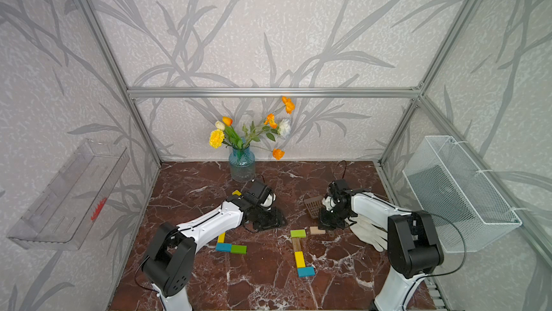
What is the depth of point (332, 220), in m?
0.85
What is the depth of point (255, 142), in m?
1.01
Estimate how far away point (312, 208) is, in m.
1.05
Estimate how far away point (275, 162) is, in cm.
123.9
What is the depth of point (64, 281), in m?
0.69
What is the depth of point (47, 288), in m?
0.64
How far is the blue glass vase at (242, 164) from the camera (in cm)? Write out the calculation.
Edges: (229, 164), (255, 164)
True span ≈ 11.7 cm
Span in the image = 255 − 229 = 26 px
Focal length ≈ 240 px
Distance = focal length × true span / span in the image = 240 × 11.7 / 26 = 108.0 cm
